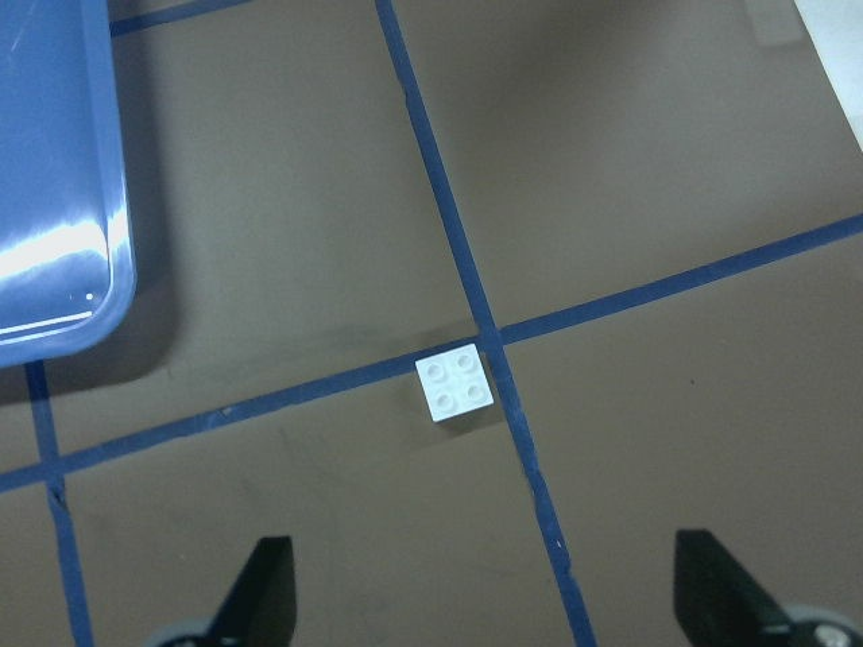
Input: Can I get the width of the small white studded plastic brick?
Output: 3cm
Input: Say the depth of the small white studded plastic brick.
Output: 31cm
